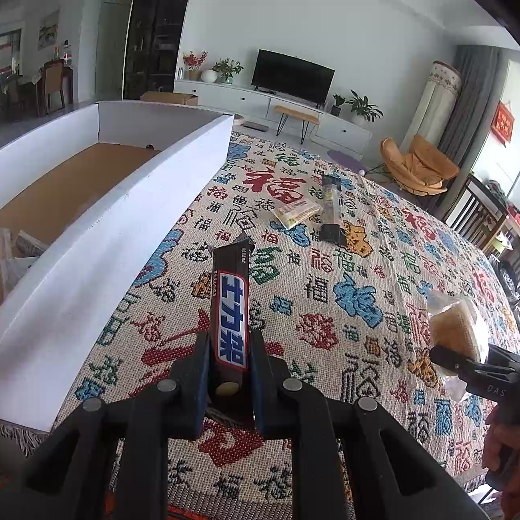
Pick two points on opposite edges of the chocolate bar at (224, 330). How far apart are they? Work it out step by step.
Real span: about 1.6 cm
Edges: (210, 330), (248, 330)
Span in the image = 248 - 210 = 38 px
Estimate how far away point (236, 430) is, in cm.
16.4
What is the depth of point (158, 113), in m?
0.378
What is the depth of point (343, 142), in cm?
226.5
